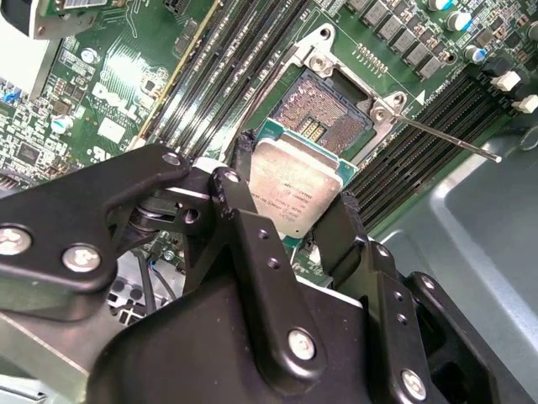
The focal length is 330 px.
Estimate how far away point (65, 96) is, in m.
0.19
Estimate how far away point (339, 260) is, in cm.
13.0
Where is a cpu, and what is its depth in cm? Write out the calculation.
Position in the image: (294, 189)
Edge pixels: (251, 159), (328, 206)
Apparent size = sqrt((328 - 251)**2 + (206 - 159)**2) = 90 px
True size ~ 4.1 cm
Depth = focal length * true size / apparent size = 330 * 4.1 / 90 = 15.0 cm
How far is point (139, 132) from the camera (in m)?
0.19
